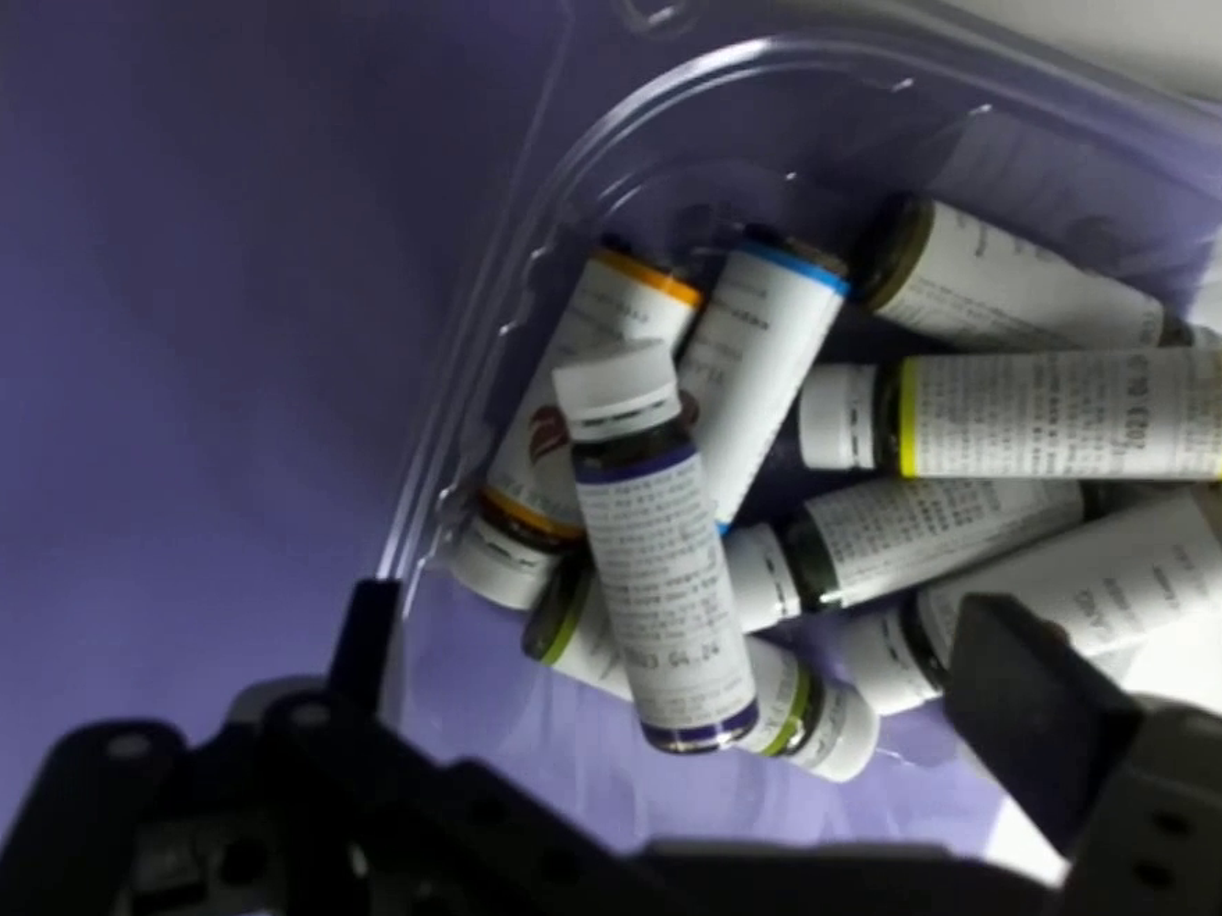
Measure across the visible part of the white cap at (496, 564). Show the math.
Actual size ≈ 2.0 cm
Edges: (457, 544), (542, 588)
Size in the image = √((542 − 457)² + (588 − 544)²) = 96 px
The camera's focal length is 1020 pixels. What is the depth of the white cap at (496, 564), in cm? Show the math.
Distance = focal length × actual size / size in the image = 1020 × 2.0 / 96 = 21.2 cm
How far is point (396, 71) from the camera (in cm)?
20.7
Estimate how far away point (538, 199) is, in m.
0.212
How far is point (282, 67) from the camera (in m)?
0.208
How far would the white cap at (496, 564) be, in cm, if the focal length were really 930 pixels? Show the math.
Distance = focal length × actual size / size in the image = 930 × 2.0 / 96 = 19.4 cm
